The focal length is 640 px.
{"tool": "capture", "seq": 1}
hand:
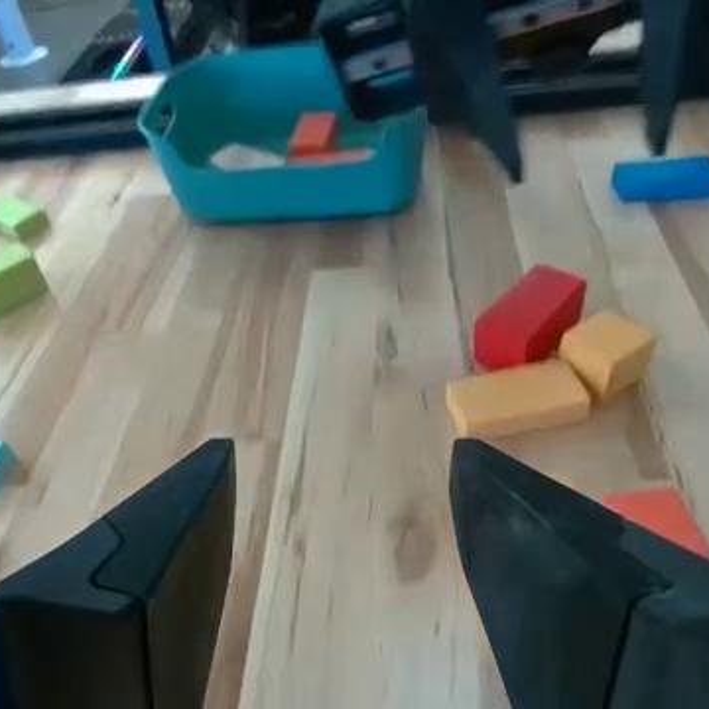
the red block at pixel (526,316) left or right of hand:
Right.
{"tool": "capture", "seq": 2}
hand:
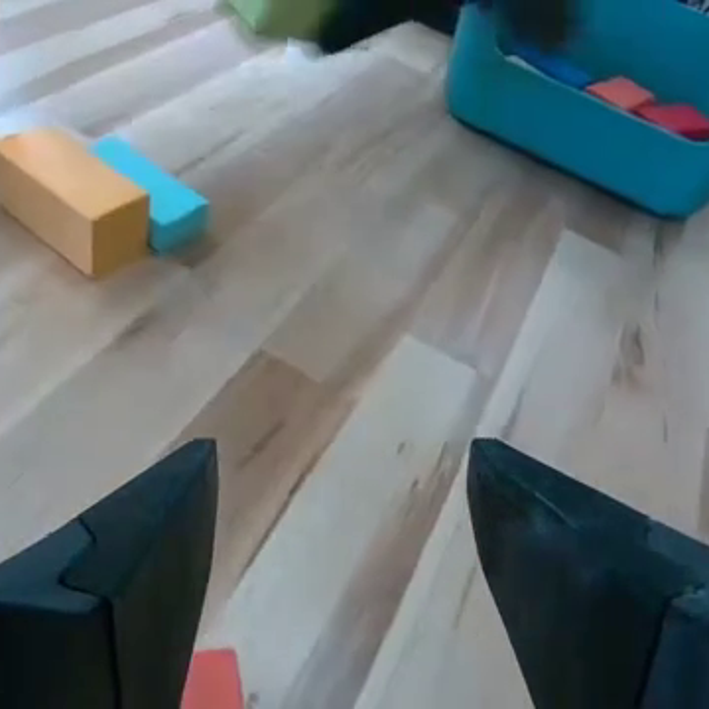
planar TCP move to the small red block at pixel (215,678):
3 centimeters left, then 7 centimeters down.
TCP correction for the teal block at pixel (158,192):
7 centimeters left, then 3 centimeters up.
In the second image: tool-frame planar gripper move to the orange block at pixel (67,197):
9 centimeters left, then 3 centimeters up.
